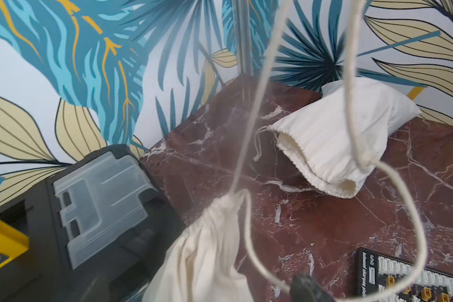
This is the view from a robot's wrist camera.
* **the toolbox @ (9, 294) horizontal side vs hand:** Left.
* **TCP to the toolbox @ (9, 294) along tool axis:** 3.0 inches.
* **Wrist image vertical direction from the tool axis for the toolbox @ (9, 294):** Down.
